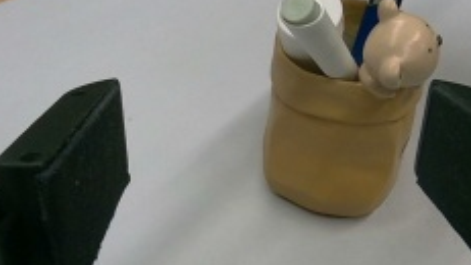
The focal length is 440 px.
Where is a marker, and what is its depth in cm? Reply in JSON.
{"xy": [304, 17], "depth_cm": 12.7}
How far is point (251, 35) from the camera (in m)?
0.348
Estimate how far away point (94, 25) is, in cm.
36.3
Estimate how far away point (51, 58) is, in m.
0.328
